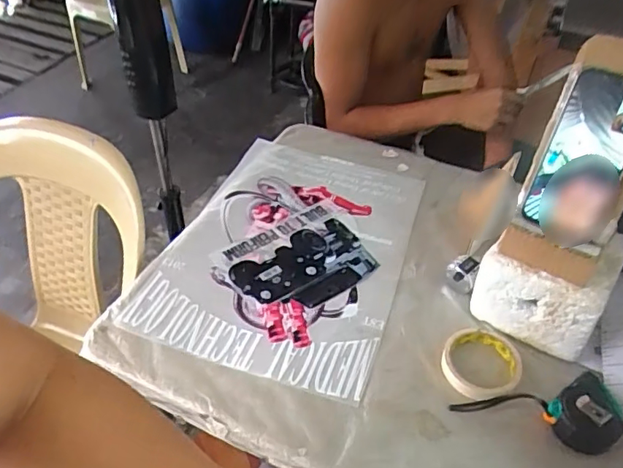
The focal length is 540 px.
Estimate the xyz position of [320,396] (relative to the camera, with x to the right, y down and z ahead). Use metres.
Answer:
(0.010, 0.191, 0.627)

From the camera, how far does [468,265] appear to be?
28.81 inches

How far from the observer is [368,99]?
1.24m

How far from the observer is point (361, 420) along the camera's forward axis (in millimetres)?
601

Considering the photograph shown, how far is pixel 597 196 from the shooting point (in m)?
0.56

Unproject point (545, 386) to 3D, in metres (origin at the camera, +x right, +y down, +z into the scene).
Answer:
(0.276, 0.180, 0.631)

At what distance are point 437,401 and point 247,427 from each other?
0.22 m

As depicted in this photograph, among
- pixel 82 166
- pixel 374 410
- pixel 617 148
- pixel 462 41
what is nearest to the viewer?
pixel 617 148

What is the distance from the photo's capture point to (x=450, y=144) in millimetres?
1123

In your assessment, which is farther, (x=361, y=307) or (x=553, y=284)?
(x=361, y=307)

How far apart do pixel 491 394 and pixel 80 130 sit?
2.456 feet

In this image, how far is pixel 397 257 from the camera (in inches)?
31.59

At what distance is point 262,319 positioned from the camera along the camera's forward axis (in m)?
0.71

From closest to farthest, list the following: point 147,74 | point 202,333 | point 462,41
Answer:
point 202,333
point 147,74
point 462,41

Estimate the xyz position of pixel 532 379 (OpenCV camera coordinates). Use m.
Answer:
(0.264, 0.173, 0.637)

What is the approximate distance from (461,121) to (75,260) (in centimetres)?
77.5

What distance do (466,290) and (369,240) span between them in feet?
0.56

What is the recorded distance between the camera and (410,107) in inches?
41.44

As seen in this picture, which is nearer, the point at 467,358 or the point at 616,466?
the point at 616,466

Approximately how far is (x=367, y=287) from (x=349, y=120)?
0.47 meters

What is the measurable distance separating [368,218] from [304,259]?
0.14 m

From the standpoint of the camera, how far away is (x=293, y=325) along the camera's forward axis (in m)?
0.70

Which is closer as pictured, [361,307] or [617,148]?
[617,148]
